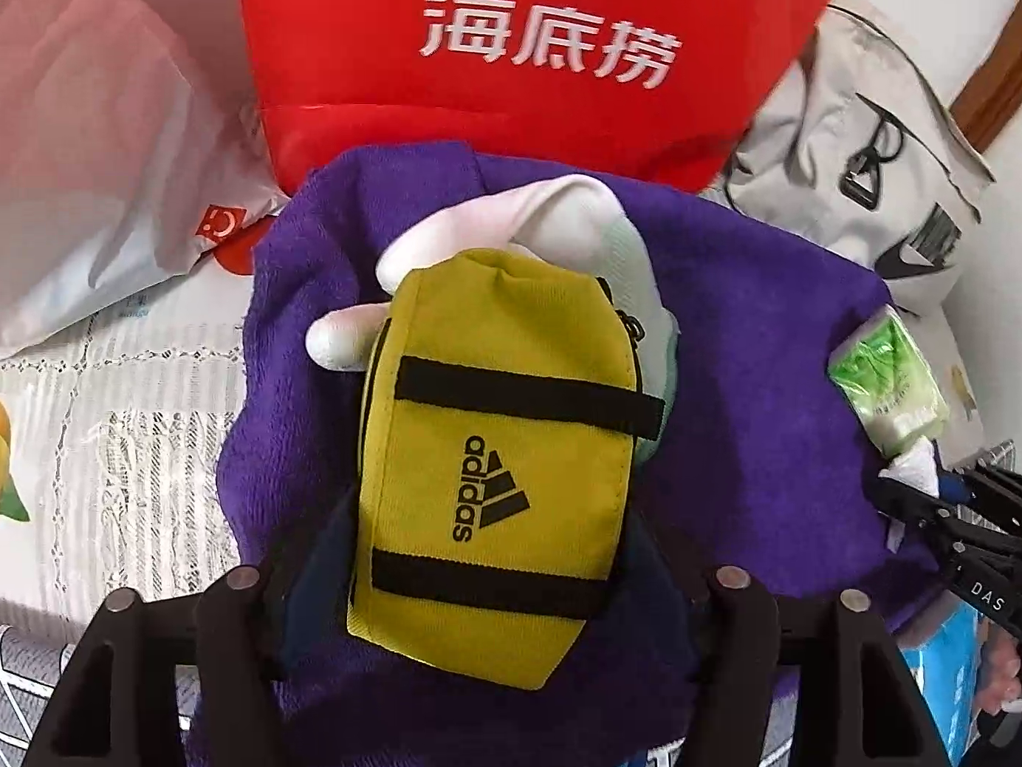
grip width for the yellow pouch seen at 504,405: 0.067 m.
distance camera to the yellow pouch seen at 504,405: 0.109 m.
